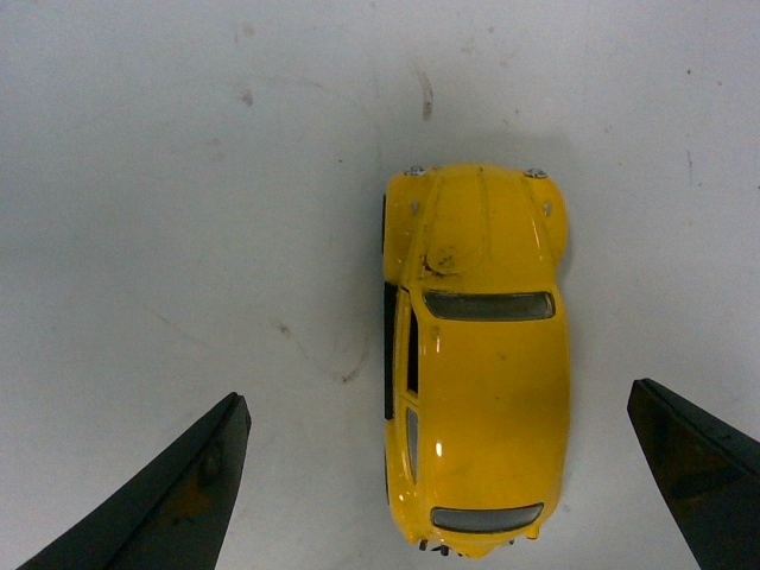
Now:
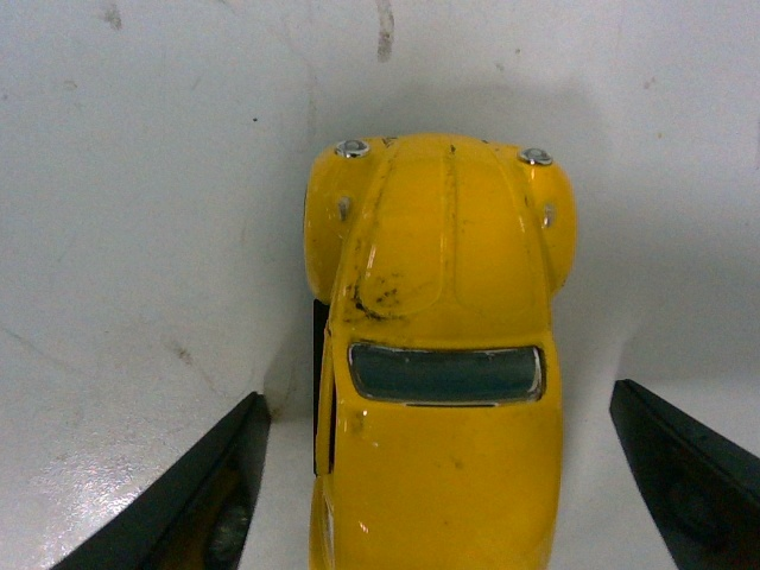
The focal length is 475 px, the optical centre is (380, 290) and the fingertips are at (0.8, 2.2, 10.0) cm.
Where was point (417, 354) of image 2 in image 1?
[468, 297]
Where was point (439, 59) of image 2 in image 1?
[465, 118]
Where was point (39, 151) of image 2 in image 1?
[192, 186]
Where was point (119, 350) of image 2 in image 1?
[237, 328]
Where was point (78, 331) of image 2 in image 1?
[208, 314]
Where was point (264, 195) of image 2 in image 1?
[345, 212]
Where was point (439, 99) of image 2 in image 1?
[466, 144]
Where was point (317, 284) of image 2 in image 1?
[392, 265]
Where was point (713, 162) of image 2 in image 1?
[658, 180]
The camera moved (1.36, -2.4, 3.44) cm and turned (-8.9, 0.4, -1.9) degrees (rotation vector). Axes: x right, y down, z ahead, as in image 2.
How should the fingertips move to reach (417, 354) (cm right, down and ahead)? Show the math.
Same point in image 1: (468, 297)
Lens distortion: small
Corrected for the turn = (468, 297) rotated by (8.9, -0.4, 1.9) degrees = (466, 226)
Parallax in y = 226 - 354 = -128 px
Pixels from centre = 226 - 290 = -64 px
Depth = (focal length × move down - pixels from centre × move ahead) / parallax = (475 × (-2.4) - (-64) × 3.44) / (-128) = (-1140 - (-220.16)) / (-128) = -919.84 / (-128) = 7.2 cm
Right of the camera = (x - centre x) × depth / focal length = (417 - 380) × 7.2 / 475 = 0.6 cm
Down from the camera = (y - centre y) × depth / focal length = (354 - 290) × 7.2 / 475 = 1.0 cm
Offset = (right, down, depth) - fingertips = (0.6, 1.0, 7.2) - (0.8, 2.2, 10.0) = (-0.2, -1.2, -2.8) cm
Would the fingertips close on that exact spot? no
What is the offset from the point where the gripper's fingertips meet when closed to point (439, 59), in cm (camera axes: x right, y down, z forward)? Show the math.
Same point in image 1: (465, 118)
Lens distortion: small
Corrected for the turn = (465, 118) rotated by (8.9, -0.4, 1.9) degrees = (475, 32)
Parallax in x = 475 - 439 = 36 px
Pixels from centre = 475 - 380 = 95 px
Depth = (focal length × move right - pixels from centre × move ahead) / parallax = (475 × 1.36 - 95 × 3.44) / 36 = (646 - 326.8) / 36 = 319.2 / 36 = 8.9 cm
Right of the camera = (x - centre x) × depth / focal length = (439 - 380) × 8.9 / 475 = 1.1 cm
Down from the camera = (y - centre y) × depth / focal length = (59 - 290) × 8.9 / 475 = -4.3 cm
Offset = (right, down, depth) - fingertips = (1.1, -4.3, 8.9) - (0.8, 2.2, 10.0) = (0.3, -6.5, -1.1) cm
Would the fingertips close on that exact spot? no
